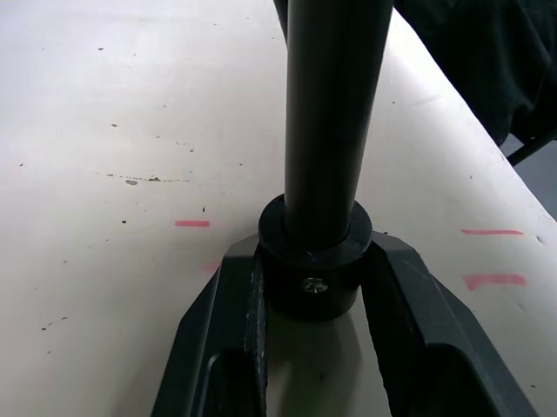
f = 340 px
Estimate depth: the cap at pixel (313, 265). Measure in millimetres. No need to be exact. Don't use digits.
Seventy-five millimetres
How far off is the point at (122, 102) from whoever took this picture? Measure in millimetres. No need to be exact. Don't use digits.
One hundred sixty-four millimetres
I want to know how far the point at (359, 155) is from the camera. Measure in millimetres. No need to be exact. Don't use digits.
Sixty-seven millimetres
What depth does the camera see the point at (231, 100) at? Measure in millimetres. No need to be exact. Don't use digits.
One hundred seventy-one millimetres
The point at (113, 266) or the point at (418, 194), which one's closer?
The point at (113, 266)
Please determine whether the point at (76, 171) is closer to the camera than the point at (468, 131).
Yes
